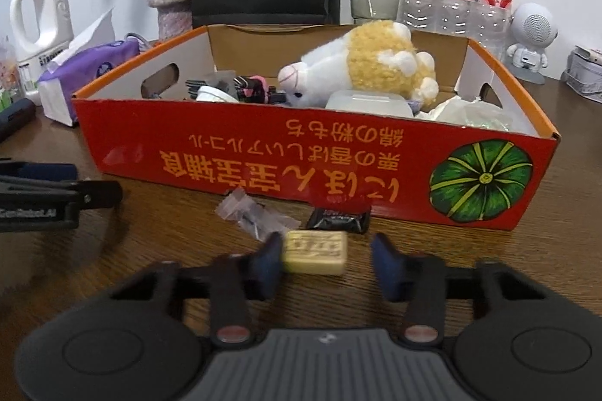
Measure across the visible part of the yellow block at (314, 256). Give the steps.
Physical span ~ 2.4 cm
Endpoints: (314, 275), (315, 230)
Apparent span = sqrt((315 - 314)**2 + (275 - 230)**2) = 45 px
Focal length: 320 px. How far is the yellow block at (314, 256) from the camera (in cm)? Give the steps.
Distance = focal length * physical span / apparent span = 320 * 2.4 / 45 = 17.1 cm
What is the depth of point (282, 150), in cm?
17.2
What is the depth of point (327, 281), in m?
0.16
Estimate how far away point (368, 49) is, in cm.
22.3
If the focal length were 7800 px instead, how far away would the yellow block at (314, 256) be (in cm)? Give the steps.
Distance = focal length * physical span / apparent span = 7800 * 2.4 / 45 = 416.0 cm
